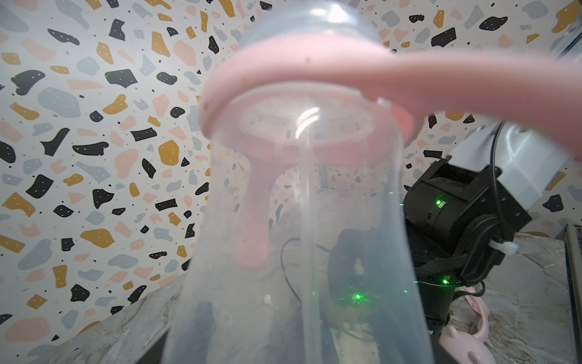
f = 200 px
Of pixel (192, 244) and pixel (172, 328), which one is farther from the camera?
pixel (192, 244)
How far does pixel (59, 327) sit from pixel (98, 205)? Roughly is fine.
27 centimetres
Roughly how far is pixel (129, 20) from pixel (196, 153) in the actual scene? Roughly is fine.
32 centimetres
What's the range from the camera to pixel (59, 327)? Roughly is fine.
47 centimetres
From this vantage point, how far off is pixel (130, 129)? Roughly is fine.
51 centimetres
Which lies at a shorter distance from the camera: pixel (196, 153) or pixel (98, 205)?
pixel (98, 205)
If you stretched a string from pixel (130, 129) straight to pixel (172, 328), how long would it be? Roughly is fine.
59 centimetres
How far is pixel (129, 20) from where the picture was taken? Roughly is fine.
48 centimetres
